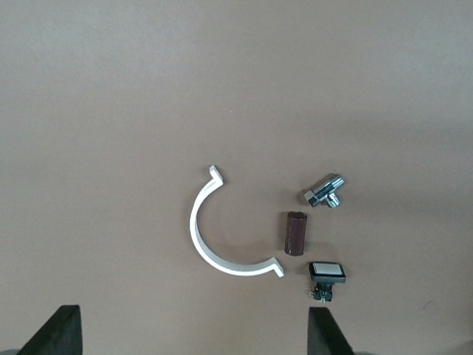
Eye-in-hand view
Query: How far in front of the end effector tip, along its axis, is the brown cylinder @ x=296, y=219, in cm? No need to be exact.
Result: ~40 centimeters
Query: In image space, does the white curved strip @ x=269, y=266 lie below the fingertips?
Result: No
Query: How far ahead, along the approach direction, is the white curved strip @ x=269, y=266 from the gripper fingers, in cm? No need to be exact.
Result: ~42 centimeters
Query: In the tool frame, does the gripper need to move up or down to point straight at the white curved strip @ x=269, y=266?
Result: Down
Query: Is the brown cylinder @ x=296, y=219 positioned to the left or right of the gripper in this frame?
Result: Right
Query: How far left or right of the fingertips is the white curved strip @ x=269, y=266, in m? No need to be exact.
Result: Right 0.09 meters
